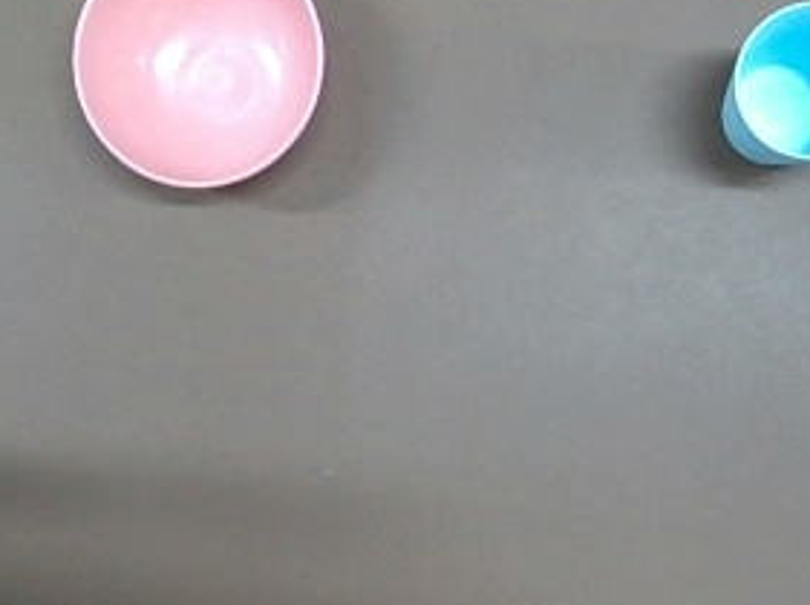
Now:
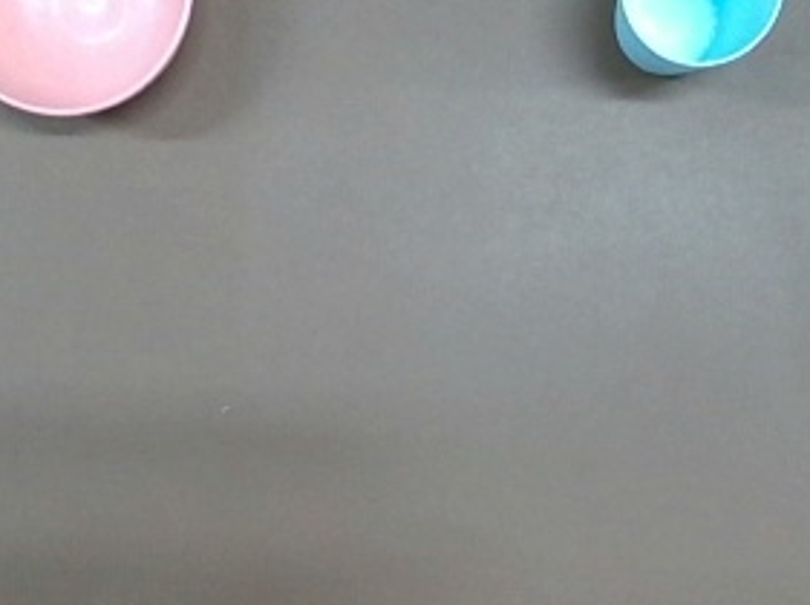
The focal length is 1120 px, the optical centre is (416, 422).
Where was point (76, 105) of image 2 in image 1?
[202, 177]
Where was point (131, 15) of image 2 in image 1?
[259, 96]
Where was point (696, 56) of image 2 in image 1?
[801, 148]
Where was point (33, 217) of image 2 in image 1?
[155, 281]
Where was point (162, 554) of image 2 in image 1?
out of view
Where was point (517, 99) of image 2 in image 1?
[624, 184]
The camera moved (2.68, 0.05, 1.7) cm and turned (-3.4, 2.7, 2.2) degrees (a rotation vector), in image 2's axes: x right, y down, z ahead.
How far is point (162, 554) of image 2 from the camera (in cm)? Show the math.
Match in image 1: out of view, so can't triangulate
Estimated depth ≈ 63.4 cm
